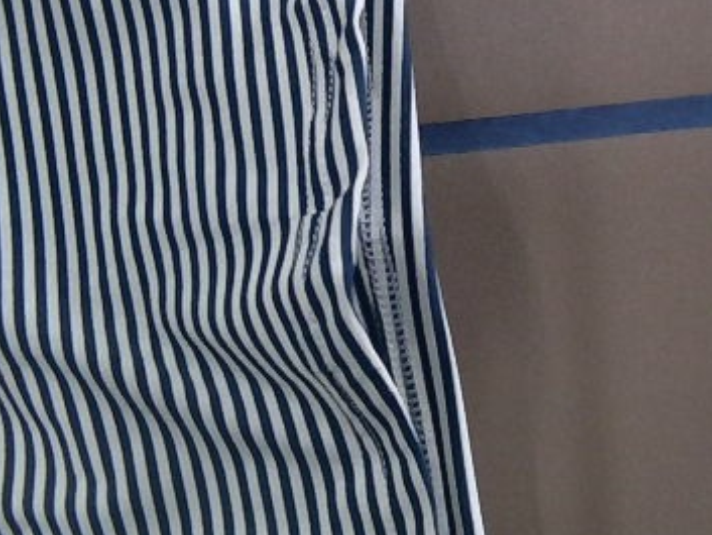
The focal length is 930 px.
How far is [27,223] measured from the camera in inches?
11.22

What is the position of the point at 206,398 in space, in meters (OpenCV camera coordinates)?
(-0.042, 0.037, 0.269)

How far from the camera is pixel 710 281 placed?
0.877 ft

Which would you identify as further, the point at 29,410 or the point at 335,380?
the point at 29,410

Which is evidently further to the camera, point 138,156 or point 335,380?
point 138,156

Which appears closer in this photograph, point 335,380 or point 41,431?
point 335,380

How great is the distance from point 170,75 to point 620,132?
134 mm

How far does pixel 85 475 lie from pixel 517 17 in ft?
0.605

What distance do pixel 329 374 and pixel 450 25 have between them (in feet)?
0.361

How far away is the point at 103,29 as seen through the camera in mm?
284

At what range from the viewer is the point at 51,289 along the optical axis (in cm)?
27.8

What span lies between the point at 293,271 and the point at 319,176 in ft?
0.093

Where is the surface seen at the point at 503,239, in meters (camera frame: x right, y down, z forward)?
(0.044, -0.008, 0.276)

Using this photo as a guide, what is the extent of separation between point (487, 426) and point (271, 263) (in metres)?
0.081

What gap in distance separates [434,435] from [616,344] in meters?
0.061

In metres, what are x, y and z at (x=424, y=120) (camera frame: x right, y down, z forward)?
(0.021, -0.044, 0.278)

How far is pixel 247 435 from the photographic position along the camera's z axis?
267 mm

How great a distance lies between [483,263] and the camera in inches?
10.87

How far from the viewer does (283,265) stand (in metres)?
0.254

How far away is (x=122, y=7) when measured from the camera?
11.17 inches

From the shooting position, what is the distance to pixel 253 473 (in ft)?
0.883
